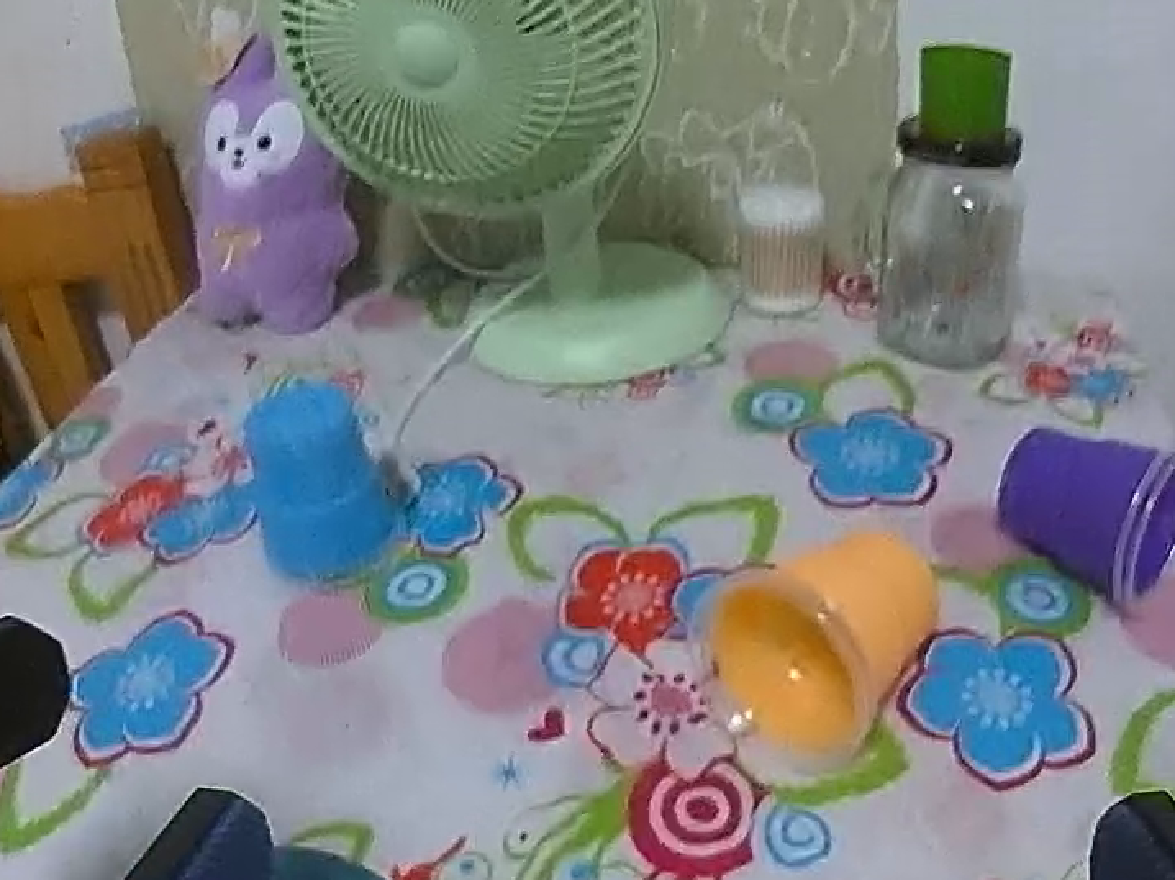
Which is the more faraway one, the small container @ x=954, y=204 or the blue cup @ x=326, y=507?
I think the small container.
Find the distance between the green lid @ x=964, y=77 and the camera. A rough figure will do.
50cm or so.
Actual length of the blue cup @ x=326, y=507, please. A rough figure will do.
My estimate is 9cm.
